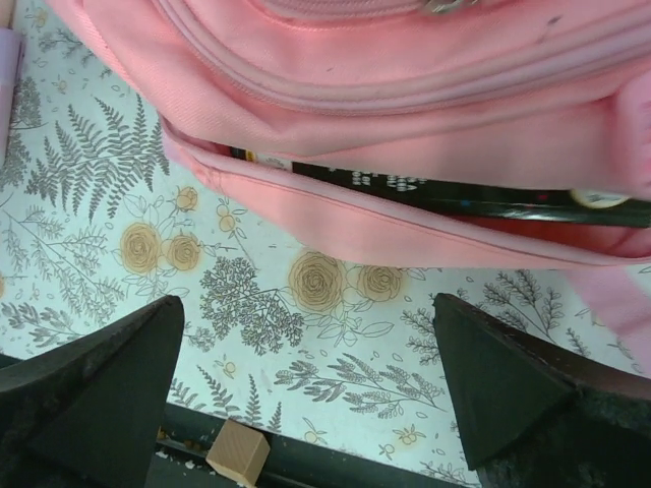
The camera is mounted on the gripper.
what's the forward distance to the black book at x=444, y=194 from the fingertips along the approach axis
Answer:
38 millimetres more.
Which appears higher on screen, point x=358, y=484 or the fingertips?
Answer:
The fingertips are higher in the photo.
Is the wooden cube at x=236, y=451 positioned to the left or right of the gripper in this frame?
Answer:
Left, I think.
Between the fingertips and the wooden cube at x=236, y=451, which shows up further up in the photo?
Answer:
In the photo, the fingertips appear further up.
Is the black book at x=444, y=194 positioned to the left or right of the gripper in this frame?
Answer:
That's right.
